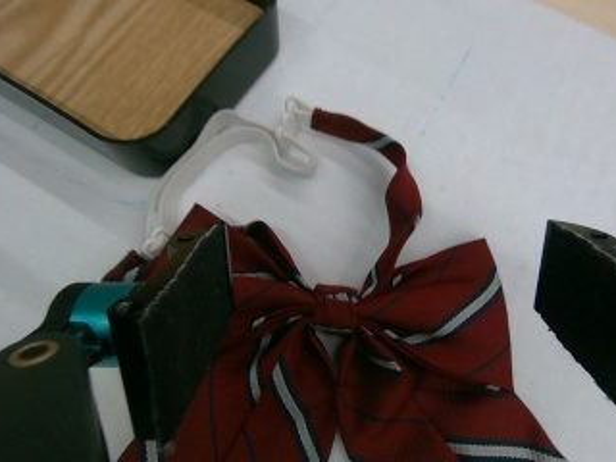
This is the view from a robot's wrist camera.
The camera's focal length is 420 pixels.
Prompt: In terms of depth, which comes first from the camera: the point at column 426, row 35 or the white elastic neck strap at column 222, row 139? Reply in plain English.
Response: Weighing the point at column 426, row 35 against the white elastic neck strap at column 222, row 139 for camera distance, the nearer is the white elastic neck strap at column 222, row 139.

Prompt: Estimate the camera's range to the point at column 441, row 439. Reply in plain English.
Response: The scene depth at the point at column 441, row 439 is 141 mm.

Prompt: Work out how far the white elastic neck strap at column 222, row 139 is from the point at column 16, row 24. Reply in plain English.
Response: The Euclidean distance from the white elastic neck strap at column 222, row 139 to the point at column 16, row 24 measures 109 mm.

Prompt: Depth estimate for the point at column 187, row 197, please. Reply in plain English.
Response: Looking through the camera, the point at column 187, row 197 is about 175 mm away.

